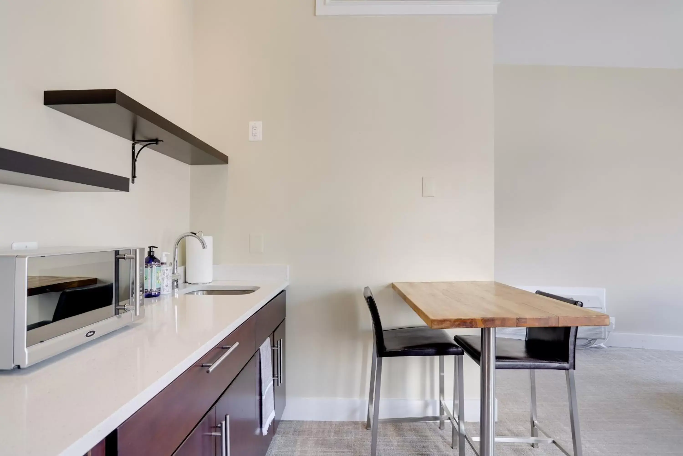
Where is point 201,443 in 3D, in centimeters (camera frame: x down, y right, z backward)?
(58, -38, -97)

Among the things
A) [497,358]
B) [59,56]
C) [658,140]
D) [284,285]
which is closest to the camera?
[59,56]

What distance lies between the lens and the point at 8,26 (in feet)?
3.30

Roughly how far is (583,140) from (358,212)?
2.81 metres

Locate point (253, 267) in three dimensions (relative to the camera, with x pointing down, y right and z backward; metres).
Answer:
(0.24, -0.54, -2.18)

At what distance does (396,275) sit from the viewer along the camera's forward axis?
7.20 feet

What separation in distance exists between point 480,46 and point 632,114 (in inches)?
96.9

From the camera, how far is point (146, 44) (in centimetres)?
170

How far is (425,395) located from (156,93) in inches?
89.0

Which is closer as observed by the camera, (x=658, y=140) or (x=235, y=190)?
(x=235, y=190)

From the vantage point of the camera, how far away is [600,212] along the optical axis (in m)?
3.57

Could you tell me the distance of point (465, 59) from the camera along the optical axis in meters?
2.19

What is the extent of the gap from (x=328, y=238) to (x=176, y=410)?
1.44 meters

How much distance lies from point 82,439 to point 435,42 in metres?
2.41

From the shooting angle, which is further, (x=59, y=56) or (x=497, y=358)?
(x=497, y=358)

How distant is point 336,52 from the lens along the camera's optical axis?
2211 mm

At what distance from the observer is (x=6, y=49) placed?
100cm

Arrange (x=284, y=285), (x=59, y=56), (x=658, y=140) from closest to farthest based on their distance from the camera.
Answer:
(x=59, y=56), (x=284, y=285), (x=658, y=140)

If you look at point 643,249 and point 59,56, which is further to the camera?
point 643,249

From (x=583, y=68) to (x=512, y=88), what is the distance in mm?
706

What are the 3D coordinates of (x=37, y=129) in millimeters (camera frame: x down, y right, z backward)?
(-307, -946, -1114)

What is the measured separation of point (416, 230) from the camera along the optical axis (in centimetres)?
219

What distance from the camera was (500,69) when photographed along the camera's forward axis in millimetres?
3645
